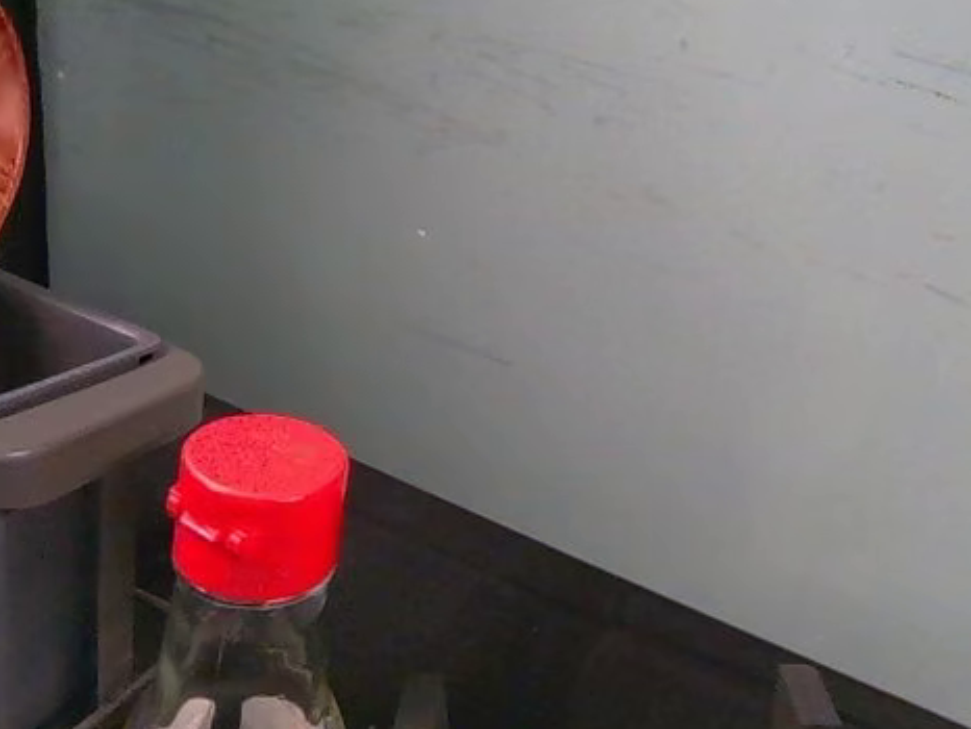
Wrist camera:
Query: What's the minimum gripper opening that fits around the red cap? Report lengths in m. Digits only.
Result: 0.029
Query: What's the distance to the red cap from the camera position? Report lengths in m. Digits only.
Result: 0.139
